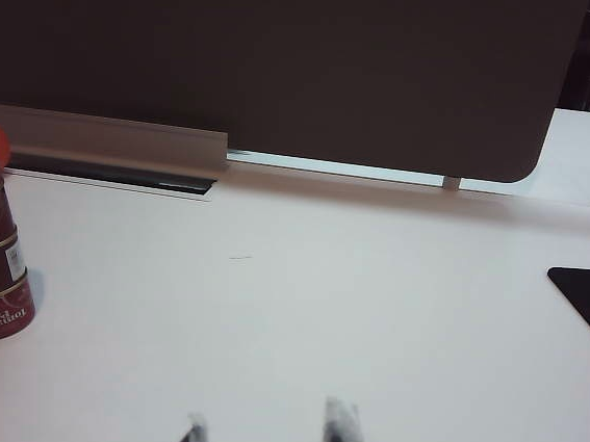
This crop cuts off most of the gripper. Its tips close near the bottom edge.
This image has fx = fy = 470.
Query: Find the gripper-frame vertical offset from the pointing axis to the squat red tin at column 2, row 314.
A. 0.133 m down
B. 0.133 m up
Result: A. 0.133 m down
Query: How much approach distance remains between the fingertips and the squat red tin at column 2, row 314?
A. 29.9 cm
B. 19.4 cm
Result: B. 19.4 cm
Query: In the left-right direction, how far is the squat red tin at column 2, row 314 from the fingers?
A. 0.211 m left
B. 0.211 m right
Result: A. 0.211 m left
